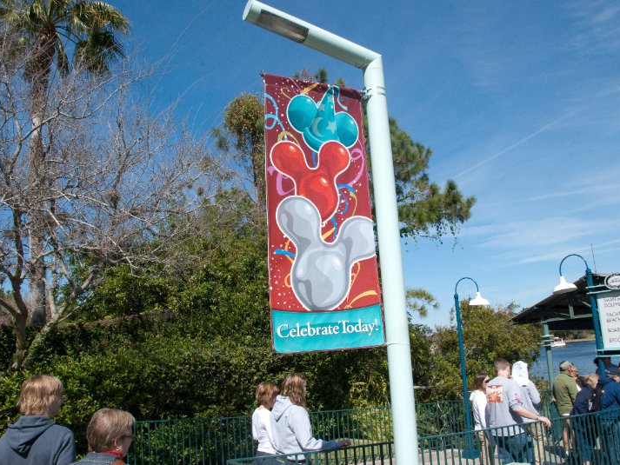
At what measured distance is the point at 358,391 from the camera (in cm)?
1555

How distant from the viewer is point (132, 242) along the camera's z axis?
36.4ft

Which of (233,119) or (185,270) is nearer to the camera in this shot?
(185,270)

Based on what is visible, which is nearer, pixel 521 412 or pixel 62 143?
pixel 521 412

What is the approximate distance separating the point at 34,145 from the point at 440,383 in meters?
12.9

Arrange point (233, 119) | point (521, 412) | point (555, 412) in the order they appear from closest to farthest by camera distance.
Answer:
point (521, 412) → point (555, 412) → point (233, 119)

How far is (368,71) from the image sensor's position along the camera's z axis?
13.5 feet

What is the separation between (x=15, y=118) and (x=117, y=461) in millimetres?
8912

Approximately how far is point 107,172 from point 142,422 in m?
4.51

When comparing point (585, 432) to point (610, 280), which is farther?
point (610, 280)

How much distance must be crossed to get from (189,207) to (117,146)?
1.82 metres

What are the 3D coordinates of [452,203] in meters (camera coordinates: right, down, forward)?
(4.05, -0.82, 16.64)

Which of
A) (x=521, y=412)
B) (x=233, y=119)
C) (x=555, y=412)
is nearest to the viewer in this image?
(x=521, y=412)

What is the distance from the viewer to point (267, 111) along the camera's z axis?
3.76 m

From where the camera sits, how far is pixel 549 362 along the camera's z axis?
13.4 meters

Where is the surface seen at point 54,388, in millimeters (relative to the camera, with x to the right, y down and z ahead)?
(-1629, 998, 3767)

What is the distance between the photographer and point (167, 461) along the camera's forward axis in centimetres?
968

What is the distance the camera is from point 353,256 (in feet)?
12.3

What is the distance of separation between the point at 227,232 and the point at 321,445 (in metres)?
9.90

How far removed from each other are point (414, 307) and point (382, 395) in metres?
2.89

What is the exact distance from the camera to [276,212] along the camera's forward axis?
3.61 metres

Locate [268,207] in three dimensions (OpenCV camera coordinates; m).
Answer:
(-0.25, -0.15, 3.58)

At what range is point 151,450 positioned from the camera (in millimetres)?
9533
